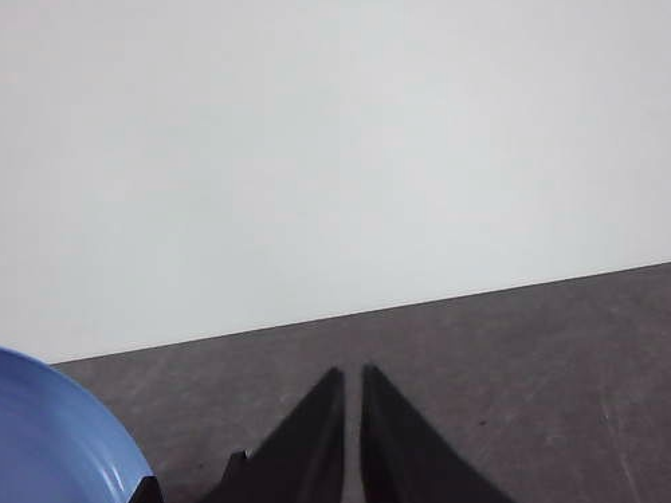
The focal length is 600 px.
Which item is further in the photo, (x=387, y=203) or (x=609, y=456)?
(x=387, y=203)

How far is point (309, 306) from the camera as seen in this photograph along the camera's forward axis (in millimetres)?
760

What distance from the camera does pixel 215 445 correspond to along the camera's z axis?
51.4 centimetres

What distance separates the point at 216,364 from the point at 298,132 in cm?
27.9

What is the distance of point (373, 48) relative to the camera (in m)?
0.652

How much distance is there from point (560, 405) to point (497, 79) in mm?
359

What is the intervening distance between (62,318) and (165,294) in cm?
13.8

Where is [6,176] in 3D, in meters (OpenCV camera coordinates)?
(-0.386, -0.088, 0.721)

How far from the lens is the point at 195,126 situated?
0.689m

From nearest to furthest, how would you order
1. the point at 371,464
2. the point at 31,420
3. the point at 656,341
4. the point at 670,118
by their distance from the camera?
the point at 371,464 < the point at 31,420 < the point at 656,341 < the point at 670,118

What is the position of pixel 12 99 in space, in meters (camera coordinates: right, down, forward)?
(-0.363, -0.171, 0.691)

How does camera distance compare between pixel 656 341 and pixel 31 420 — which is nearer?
pixel 31 420

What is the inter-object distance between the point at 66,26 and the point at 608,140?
60.9cm

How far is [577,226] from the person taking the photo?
70.8cm

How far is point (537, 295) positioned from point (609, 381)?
0.220m

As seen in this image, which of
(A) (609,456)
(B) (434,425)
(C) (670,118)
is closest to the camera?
(A) (609,456)

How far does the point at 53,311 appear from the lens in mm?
777

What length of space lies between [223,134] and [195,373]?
27.0cm

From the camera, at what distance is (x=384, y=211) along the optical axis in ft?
2.343

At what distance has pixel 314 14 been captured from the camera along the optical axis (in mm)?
643

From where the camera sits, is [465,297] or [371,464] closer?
[371,464]

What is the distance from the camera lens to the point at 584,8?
2.060 ft

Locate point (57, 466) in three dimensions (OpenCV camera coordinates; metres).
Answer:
(-0.163, 0.126, 0.363)
